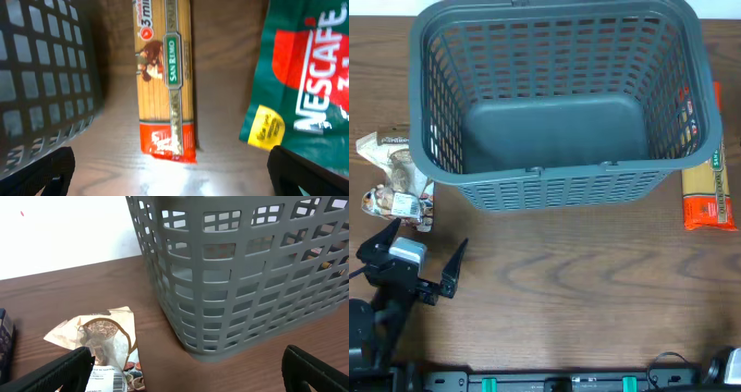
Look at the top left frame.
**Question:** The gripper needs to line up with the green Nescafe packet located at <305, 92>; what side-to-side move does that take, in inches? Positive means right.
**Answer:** 5.7

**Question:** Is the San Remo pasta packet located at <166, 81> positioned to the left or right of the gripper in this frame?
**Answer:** left

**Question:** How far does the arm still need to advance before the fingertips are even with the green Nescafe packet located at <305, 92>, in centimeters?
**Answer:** 10.6

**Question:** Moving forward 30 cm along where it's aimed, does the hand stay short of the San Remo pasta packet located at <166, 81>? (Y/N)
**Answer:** N.

